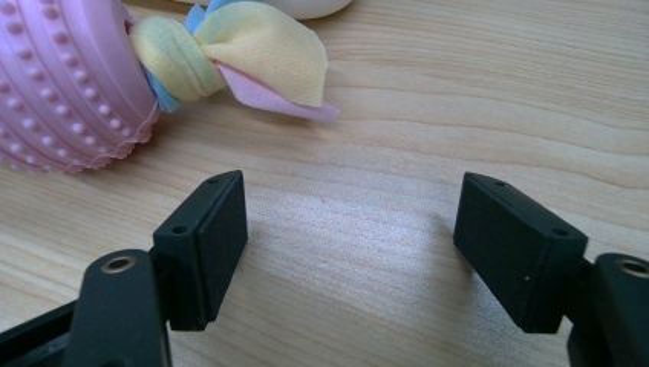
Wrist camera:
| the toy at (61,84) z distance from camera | 0.08 m |
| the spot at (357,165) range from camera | 0.12 m |
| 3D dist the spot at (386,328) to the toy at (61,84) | 0.10 m |
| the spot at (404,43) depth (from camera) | 0.15 m |
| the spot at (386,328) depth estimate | 0.09 m |
